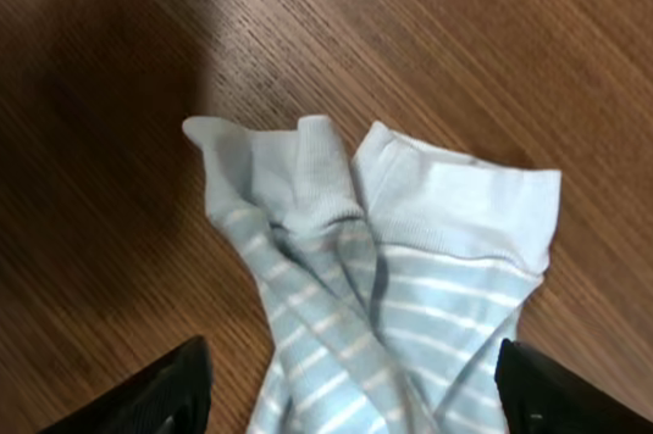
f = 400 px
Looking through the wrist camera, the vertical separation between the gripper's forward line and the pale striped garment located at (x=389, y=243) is 0.3cm up.
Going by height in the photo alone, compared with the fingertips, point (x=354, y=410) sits lower.
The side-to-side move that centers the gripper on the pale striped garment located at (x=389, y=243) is 0.9cm to the right.
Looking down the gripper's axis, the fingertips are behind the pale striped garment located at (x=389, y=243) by 5.2cm.
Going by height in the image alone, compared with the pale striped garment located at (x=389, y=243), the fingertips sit lower.
